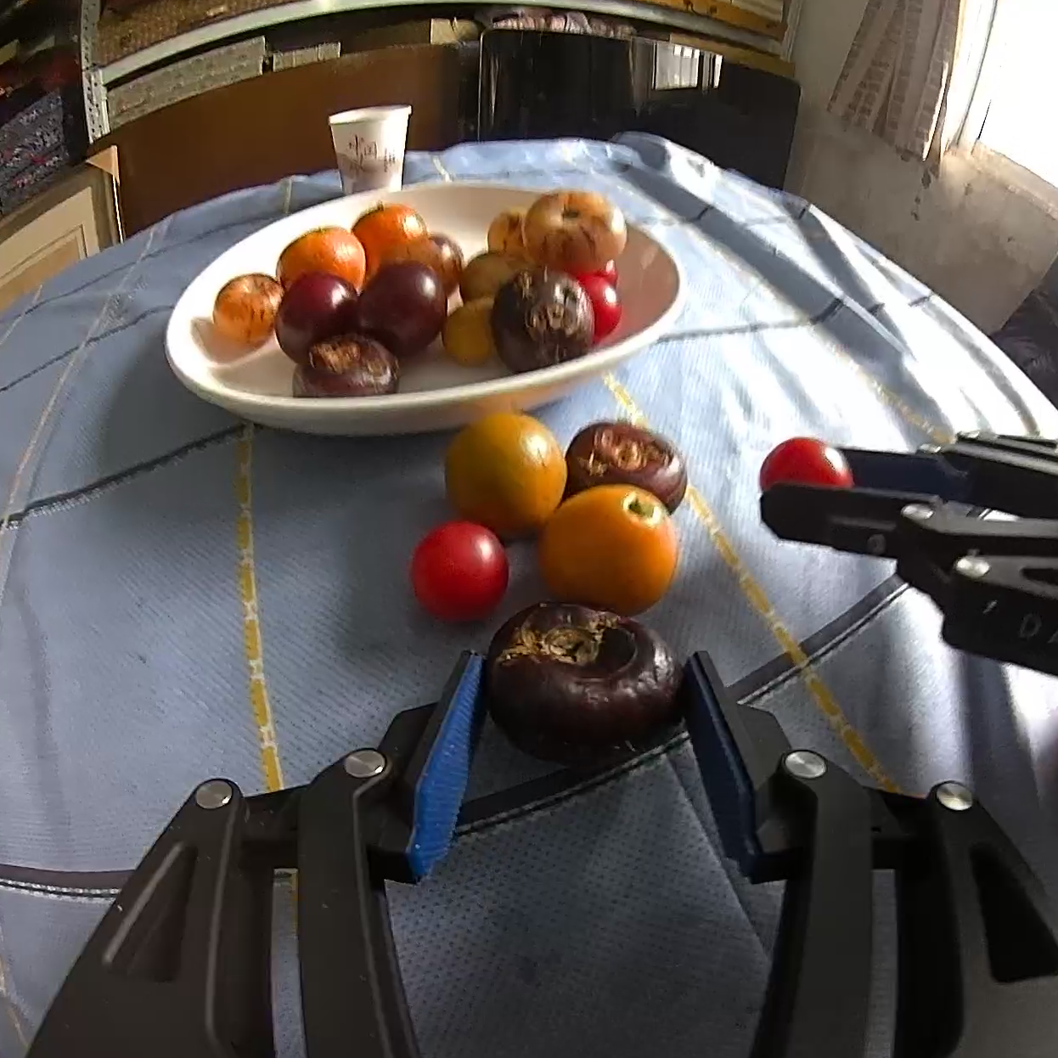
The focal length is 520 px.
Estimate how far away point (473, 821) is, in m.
0.115
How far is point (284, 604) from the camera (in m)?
0.143
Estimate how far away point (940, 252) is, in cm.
104.4
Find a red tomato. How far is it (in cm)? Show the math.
Location: (460, 570)
Endpoints: (459, 520), (459, 621)
Size in the image = 621 - 520 = 101 px
Physical size ≈ 2.7 cm
Depth = focal length × physical size / size in the image = 520 × 2.7 / 101 = 13.9 cm
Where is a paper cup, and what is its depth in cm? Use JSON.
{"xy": [371, 152], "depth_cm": 32.3}
